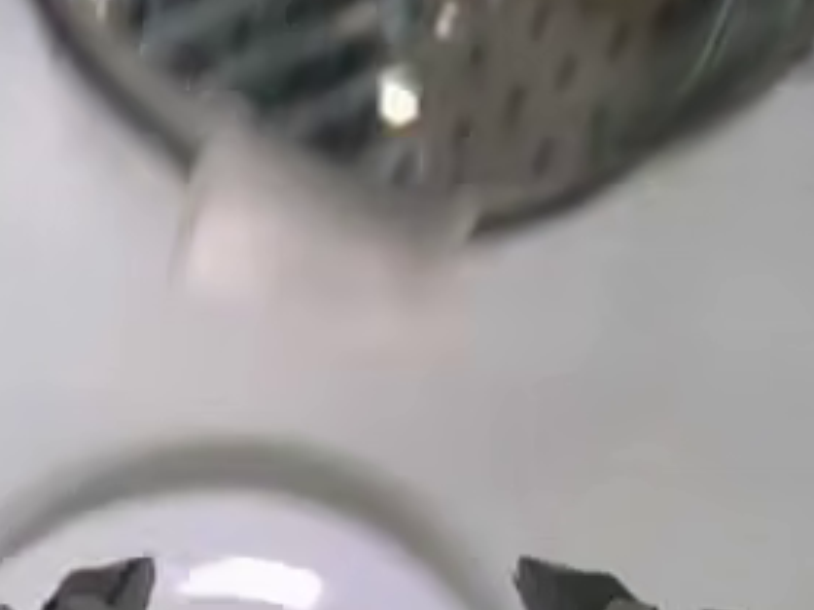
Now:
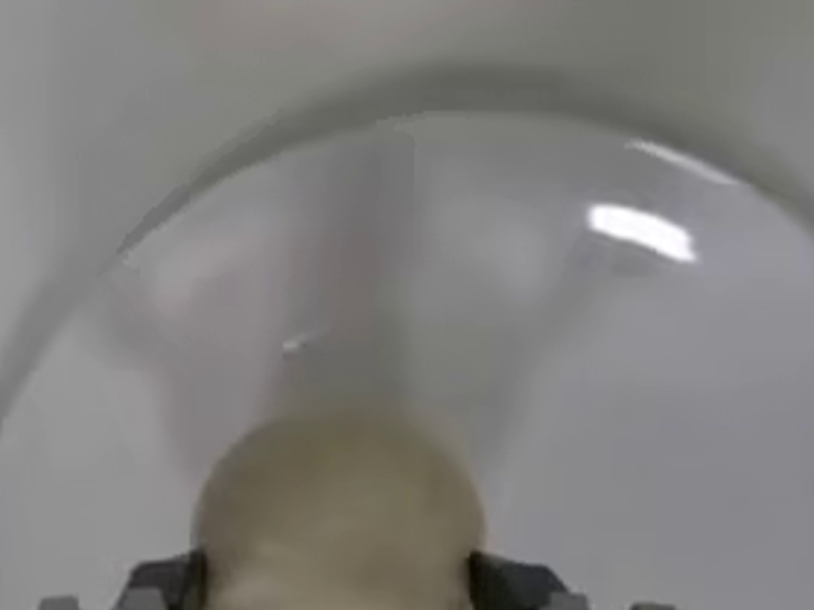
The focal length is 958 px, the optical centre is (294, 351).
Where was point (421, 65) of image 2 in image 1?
[231, 428]
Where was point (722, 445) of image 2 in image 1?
out of view
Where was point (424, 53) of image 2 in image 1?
[234, 420]
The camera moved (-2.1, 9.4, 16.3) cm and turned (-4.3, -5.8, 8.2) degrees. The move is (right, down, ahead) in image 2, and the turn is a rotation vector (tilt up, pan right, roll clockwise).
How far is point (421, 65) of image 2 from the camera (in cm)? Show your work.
In image 1: (231, 428)
Lens distortion: small
Corrected for the turn = (231, 428) rotated by (4.3, 5.8, -8.2) degrees = (334, 357)
Shift in y = 357 - 65 = 292 px
Pixels from centre = 357 - 351 = 6 px
Depth = (focal length * move down - pixels from centre * move ahead) / shift = (958 * 9.4 - 6 * 16.3) / 292 = (9005.2 - 97.8) / 292 = 8907.4 / 292 = 30.5 cm
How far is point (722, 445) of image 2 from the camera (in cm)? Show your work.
In image 1: out of view, so can't triangulate
Estimated depth: about 29.9 cm
